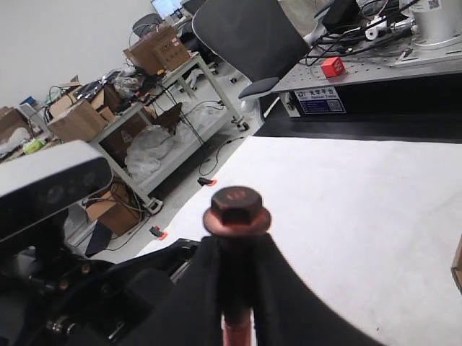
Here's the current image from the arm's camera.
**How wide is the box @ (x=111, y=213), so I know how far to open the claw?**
288 mm

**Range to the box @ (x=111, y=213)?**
2380 mm

